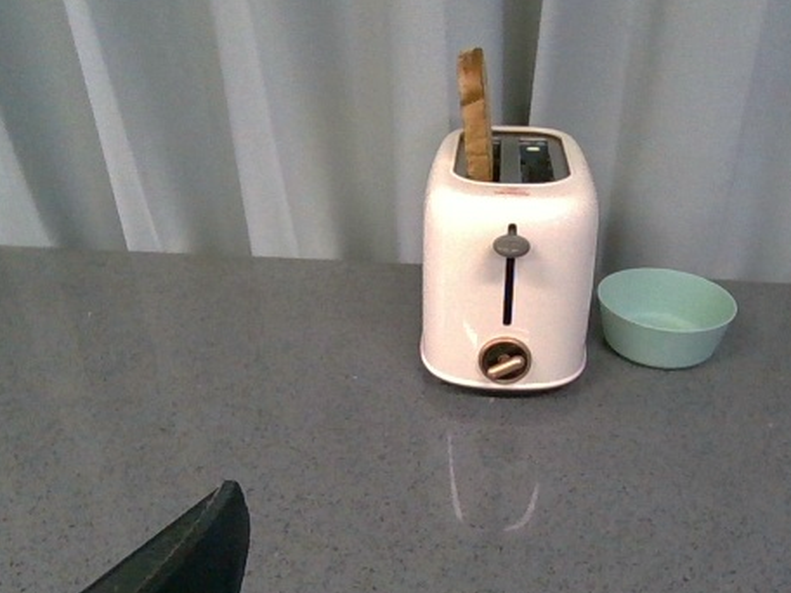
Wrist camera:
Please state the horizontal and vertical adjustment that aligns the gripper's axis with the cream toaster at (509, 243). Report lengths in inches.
right 1.1 inches, down 3.5 inches
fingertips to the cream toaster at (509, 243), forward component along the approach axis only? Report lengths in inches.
about 14.0 inches
